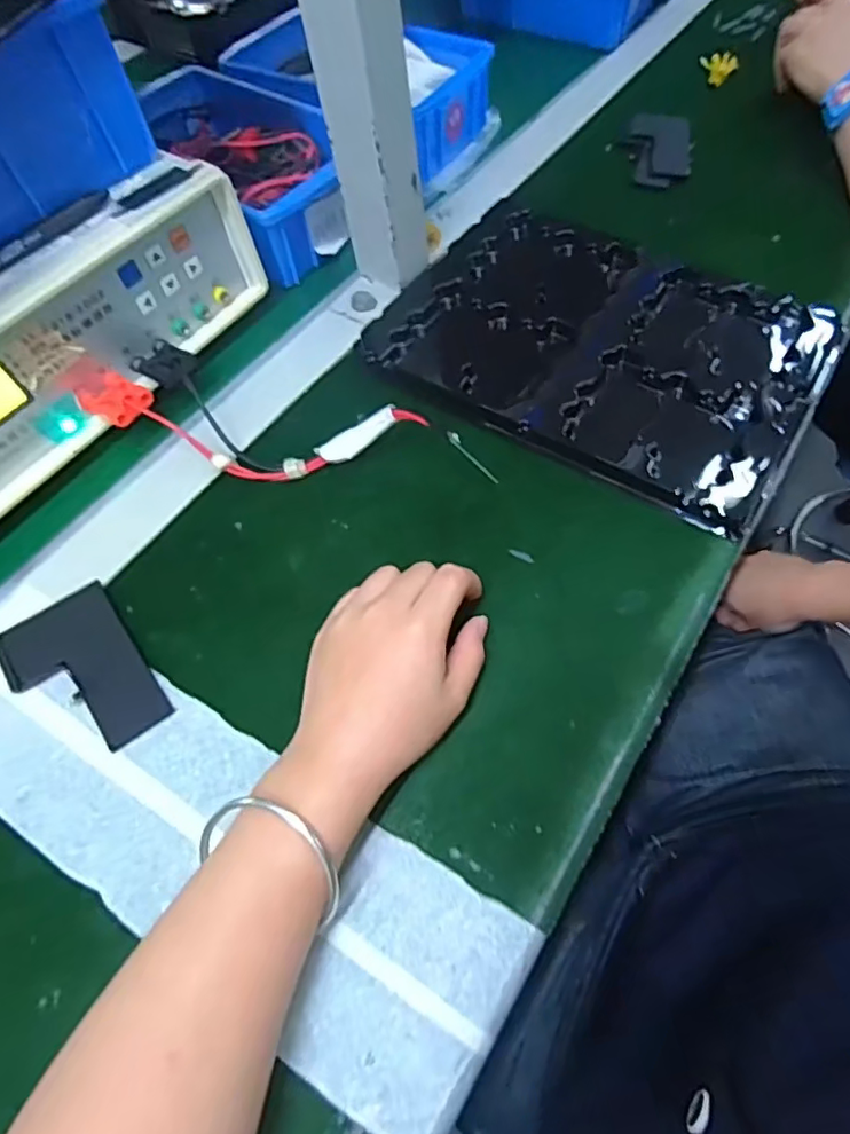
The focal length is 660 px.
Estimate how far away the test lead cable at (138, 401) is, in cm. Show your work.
Endpoints: (68, 373), (427, 427)
Actual size ≈ 22.9 cm
Apparent size = √((427 − 68)² + (427 − 373)²) = 363 px
Distance = focal length × actual size / apparent size = 660 × 22.9 / 363 = 41.6 cm
